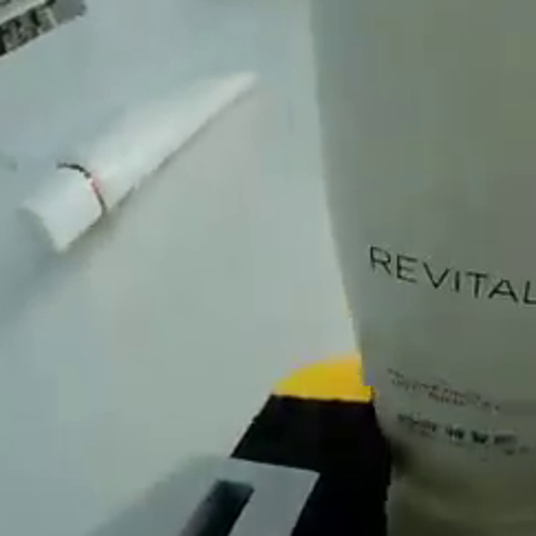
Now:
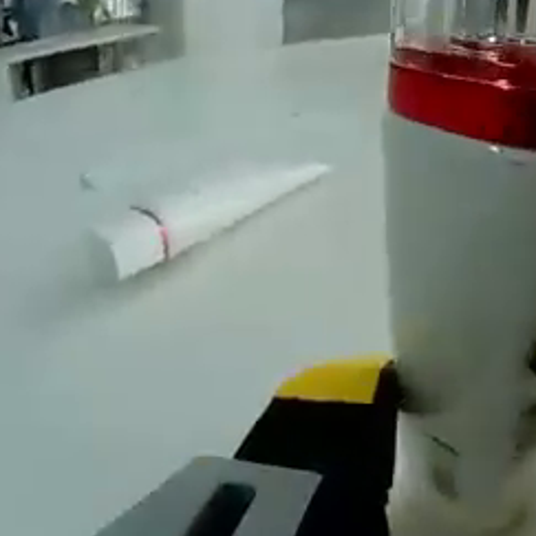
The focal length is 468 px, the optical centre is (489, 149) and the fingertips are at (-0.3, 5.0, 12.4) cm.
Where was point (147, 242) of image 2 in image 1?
[80, 203]
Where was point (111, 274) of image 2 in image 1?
[48, 249]
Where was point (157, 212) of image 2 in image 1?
[85, 164]
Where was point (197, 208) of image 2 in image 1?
[126, 150]
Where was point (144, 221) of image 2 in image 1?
[73, 178]
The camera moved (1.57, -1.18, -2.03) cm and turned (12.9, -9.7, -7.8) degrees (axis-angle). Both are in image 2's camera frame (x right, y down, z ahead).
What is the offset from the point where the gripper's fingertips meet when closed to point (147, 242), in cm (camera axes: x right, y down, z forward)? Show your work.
Match in image 1: (80, 203)
Lens distortion: too large to triangulate
Depth ~ 18.9 cm
Right of the camera ~ -17.5 cm
Down from the camera ~ 4.8 cm
Offset = (right, down, depth) - fingertips = (-17.5, 4.8, 18.9) - (-0.3, 5.0, 12.4) = (-17.2, -0.2, 6.5) cm
Between the fingers? no
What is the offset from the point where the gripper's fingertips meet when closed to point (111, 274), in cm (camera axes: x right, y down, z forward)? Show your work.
Match in image 1: (48, 249)
Lens distortion: too large to triangulate
Depth ~ 18.7 cm
Right of the camera ~ -20.7 cm
Down from the camera ~ 6.8 cm
Offset = (right, down, depth) - fingertips = (-20.7, 6.8, 18.7) - (-0.3, 5.0, 12.4) = (-20.4, 1.8, 6.3) cm
Between the fingers? no
